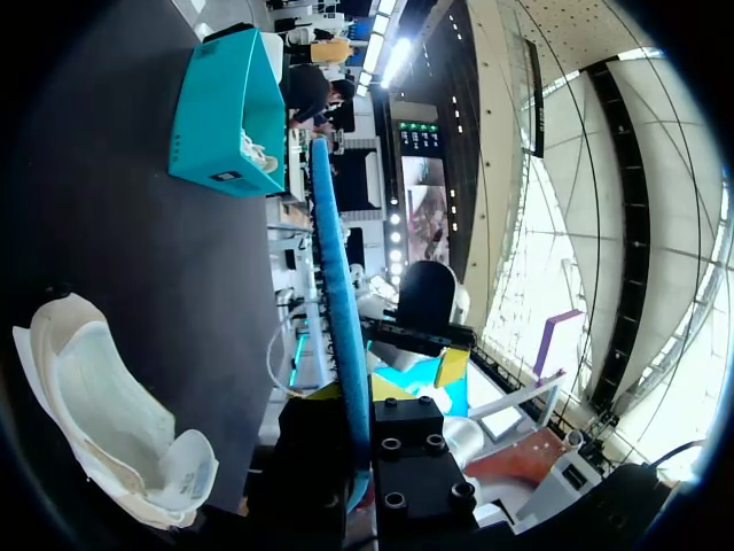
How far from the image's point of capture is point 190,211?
35.7 centimetres

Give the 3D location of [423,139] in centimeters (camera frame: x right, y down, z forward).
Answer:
(171.0, -409.3, 599.9)

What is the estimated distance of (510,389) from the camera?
12.462ft

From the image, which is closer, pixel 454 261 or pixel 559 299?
pixel 559 299

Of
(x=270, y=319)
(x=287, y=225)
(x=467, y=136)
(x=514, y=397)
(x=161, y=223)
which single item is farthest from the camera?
(x=467, y=136)

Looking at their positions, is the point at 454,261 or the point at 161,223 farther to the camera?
the point at 454,261

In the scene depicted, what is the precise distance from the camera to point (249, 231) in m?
0.707

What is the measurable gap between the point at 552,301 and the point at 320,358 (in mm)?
4748

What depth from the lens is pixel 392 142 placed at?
599.4 centimetres

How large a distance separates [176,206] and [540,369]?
2.642m

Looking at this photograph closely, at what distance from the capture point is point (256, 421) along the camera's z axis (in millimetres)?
546

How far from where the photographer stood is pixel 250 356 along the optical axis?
0.619 metres

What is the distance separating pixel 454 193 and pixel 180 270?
274.54 inches

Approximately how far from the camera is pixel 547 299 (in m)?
4.126

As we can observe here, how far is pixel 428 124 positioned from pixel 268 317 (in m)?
7.239

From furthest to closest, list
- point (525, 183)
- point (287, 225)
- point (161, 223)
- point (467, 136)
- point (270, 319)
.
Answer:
point (467, 136)
point (525, 183)
point (287, 225)
point (270, 319)
point (161, 223)

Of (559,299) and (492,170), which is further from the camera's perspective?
(492,170)

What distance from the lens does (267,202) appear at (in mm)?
2252

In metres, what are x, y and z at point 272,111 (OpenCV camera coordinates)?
(-0.281, -0.518, 0.570)

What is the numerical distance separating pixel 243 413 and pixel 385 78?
25.511 feet

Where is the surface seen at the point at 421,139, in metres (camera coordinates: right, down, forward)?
(1.642, -4.087, 6.003)

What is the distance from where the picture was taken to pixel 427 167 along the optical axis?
20.286 ft

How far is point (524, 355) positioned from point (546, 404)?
2652 millimetres
